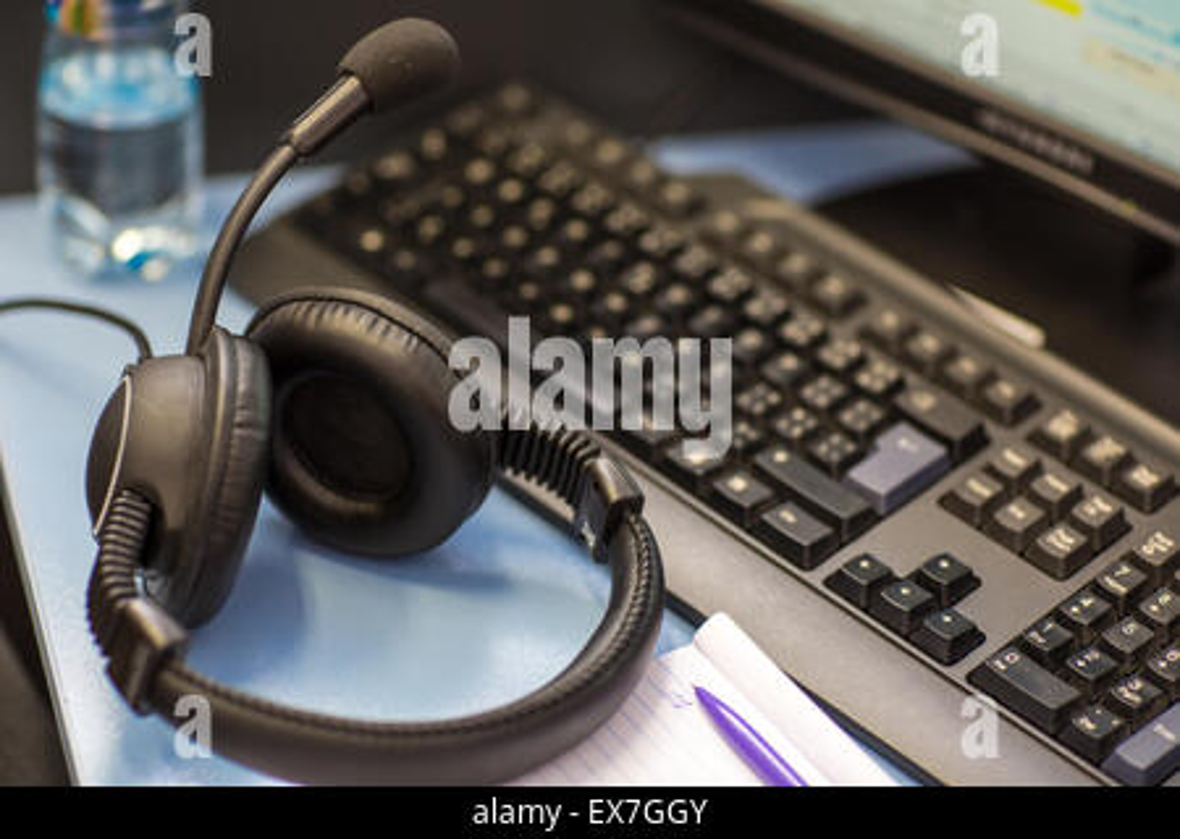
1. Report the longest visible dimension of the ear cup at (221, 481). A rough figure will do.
Roughly 8 cm
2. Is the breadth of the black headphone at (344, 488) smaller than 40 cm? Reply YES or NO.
YES
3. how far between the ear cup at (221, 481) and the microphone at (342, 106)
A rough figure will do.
Roughly 14 cm
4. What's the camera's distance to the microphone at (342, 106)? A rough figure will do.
Roughly 77 cm
